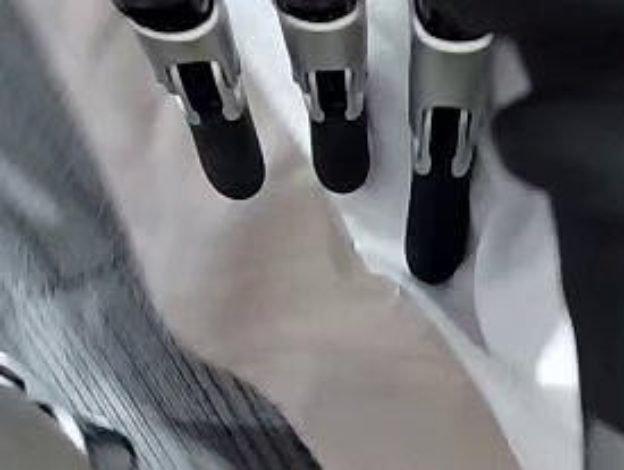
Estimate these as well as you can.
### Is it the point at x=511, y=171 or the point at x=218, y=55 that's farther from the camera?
the point at x=218, y=55

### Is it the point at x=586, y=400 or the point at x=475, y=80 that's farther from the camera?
the point at x=475, y=80

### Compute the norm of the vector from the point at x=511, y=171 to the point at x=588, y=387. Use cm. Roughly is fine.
approximately 2 centimeters

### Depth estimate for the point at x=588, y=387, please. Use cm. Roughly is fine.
approximately 6 centimeters

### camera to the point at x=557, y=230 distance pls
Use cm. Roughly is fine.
approximately 6 centimeters

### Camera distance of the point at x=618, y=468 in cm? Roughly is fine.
approximately 6 centimeters

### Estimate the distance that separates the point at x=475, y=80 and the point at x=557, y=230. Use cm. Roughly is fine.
approximately 8 centimeters

